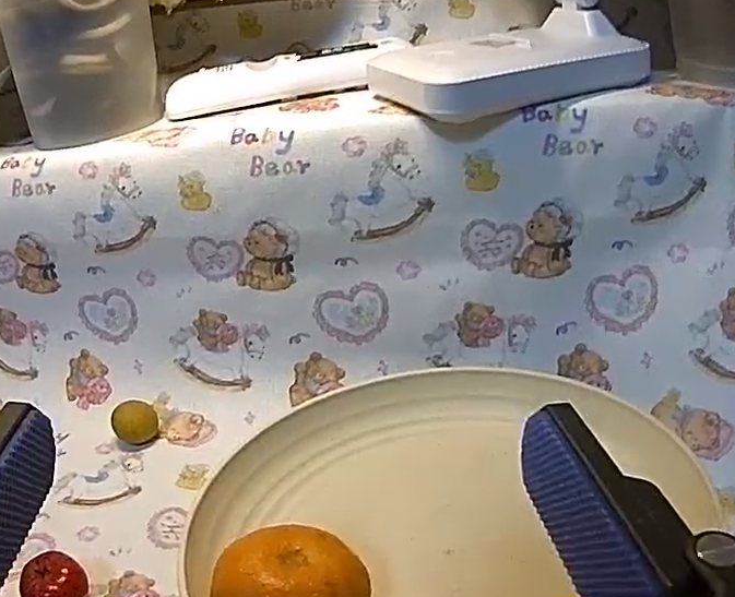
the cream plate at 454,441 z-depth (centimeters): 29.9
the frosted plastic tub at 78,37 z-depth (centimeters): 29.6
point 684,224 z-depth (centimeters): 29.5
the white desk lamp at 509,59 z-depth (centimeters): 28.0
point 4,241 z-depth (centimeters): 32.9
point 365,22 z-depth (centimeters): 37.7
